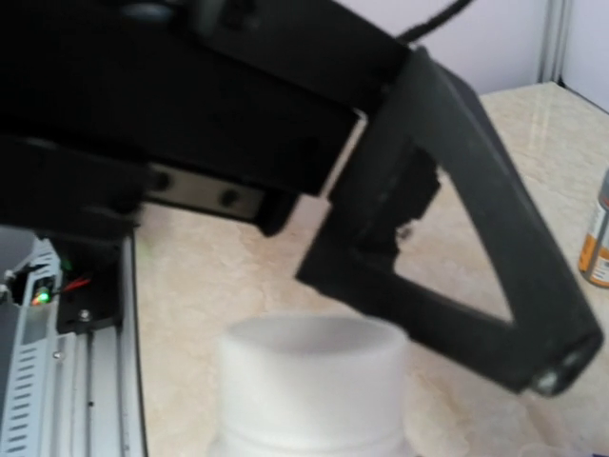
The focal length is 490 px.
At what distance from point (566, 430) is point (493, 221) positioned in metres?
0.319

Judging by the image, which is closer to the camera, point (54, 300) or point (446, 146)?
point (446, 146)

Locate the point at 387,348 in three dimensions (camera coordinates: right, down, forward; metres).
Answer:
(0.011, 0.015, 0.061)

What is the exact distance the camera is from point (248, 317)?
1.458 ft

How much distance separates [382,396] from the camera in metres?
0.059

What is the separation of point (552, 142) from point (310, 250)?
0.605 meters

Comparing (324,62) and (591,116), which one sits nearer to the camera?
(324,62)

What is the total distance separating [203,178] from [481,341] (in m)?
0.076

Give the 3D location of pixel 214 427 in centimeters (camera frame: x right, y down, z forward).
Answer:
(-6.7, 15.5, 36.1)

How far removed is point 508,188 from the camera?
8.7 centimetres

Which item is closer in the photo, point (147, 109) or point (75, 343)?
point (147, 109)

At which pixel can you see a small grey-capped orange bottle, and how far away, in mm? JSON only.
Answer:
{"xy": [598, 238], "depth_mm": 394}

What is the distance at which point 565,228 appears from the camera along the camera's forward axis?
1.591 feet

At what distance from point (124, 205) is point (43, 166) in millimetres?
19

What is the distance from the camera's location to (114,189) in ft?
0.320

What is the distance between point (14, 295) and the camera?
0.498 meters

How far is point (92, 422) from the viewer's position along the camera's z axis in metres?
0.370

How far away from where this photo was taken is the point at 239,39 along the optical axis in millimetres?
92
